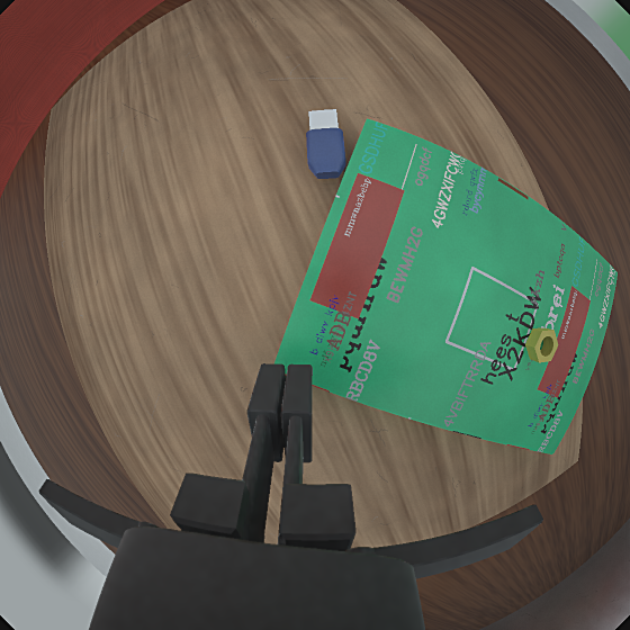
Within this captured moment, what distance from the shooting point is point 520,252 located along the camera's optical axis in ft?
0.343

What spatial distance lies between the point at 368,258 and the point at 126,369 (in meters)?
0.158

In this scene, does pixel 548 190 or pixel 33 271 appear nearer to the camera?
pixel 548 190

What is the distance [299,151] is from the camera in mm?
121

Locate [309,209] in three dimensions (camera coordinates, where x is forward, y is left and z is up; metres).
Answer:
(0.123, 0.002, 0.051)

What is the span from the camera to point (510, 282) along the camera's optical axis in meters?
0.107

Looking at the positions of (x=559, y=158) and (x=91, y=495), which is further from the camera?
(x=91, y=495)

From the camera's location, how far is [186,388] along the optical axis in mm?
139

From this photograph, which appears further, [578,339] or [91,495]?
[91,495]

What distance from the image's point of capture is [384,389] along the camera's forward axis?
0.117 meters

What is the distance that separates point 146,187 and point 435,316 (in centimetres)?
17.5

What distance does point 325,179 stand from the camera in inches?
4.78

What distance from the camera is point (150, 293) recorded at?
0.135m

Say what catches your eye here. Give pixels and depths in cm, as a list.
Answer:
- plug (325,144): 10.7 cm
- book (449,297): 11.0 cm
- nut (547,344): 10.4 cm

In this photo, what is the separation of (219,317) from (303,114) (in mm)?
118

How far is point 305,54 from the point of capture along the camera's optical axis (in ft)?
0.371

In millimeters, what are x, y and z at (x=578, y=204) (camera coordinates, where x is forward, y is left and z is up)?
(108, -176, 74)

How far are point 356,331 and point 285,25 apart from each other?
0.214 metres
